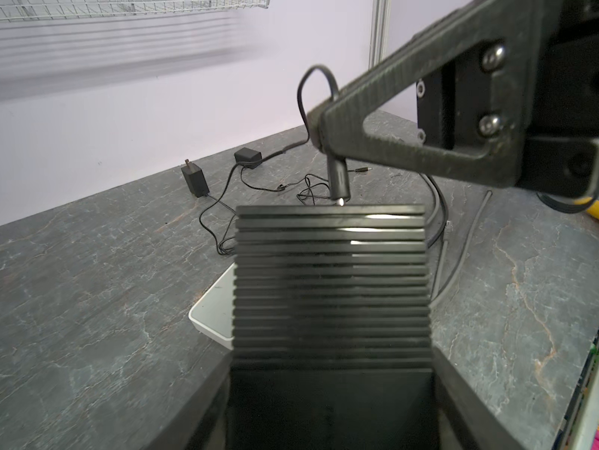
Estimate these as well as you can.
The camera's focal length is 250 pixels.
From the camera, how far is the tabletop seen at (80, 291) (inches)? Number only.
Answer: 14.7
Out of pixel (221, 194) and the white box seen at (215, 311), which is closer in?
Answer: white box seen at (215, 311)
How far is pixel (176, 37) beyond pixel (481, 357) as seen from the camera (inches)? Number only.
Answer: 11.0
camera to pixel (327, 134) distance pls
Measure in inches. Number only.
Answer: 3.6
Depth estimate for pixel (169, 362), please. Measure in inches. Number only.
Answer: 11.5
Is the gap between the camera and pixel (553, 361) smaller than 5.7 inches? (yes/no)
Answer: no
